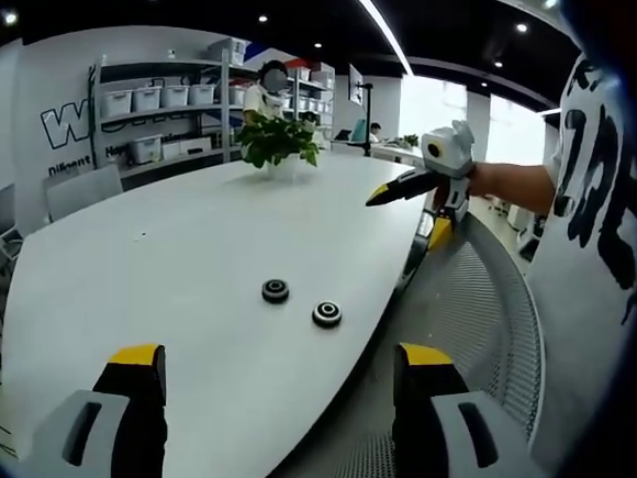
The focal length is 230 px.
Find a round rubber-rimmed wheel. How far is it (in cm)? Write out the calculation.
Location: (327, 315)
Opposite edges: (312, 314), (341, 314)
Span in the image = 341 - 312 = 29 px
Actual span ≈ 4.1 cm
Distance from the camera = focal length × actual span / span in the image = 230 × 4.1 / 29 = 32.5 cm
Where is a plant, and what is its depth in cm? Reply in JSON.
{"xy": [276, 139], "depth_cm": 88.8}
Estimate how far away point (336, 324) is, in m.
0.320
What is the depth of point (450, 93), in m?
3.542
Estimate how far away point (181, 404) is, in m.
0.200
